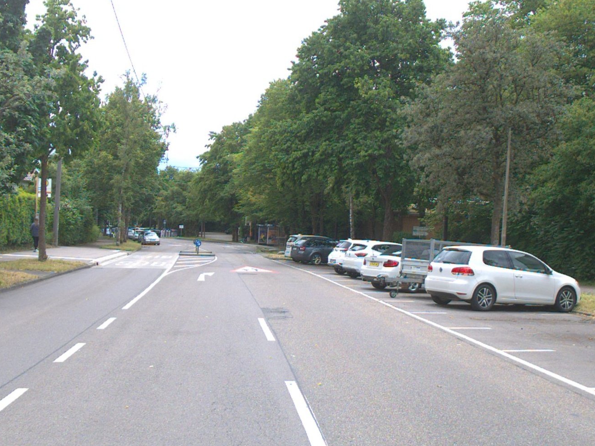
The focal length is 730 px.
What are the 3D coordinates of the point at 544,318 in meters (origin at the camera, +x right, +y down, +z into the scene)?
(5.45, 2.00, 16.34)

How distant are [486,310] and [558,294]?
77.6 inches

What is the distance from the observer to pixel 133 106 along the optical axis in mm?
60606

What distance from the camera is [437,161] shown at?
85.1 feet

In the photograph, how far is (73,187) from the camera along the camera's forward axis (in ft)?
179

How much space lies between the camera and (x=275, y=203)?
227 feet

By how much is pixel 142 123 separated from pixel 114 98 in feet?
10.2

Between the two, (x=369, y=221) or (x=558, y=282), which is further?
(x=369, y=221)

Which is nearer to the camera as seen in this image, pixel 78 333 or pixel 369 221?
pixel 78 333

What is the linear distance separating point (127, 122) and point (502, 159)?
33.0 metres

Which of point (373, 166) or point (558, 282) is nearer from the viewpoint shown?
point (558, 282)

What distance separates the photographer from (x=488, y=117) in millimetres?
25888

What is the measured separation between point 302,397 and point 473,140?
1915 cm

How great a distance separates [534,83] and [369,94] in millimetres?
10409

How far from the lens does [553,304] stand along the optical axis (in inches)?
699

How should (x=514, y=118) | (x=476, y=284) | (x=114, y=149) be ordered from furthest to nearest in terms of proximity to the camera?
(x=114, y=149), (x=514, y=118), (x=476, y=284)

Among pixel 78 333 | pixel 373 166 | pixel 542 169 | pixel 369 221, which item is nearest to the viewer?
pixel 78 333

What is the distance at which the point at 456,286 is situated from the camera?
17.4 m

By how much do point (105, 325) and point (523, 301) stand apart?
1036 centimetres

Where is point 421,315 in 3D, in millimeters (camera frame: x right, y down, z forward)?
(2548, 1824, 15109)

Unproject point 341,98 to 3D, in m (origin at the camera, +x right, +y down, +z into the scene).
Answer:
(2.29, -6.26, 38.65)

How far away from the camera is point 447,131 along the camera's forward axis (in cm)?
2706

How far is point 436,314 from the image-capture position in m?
15.7
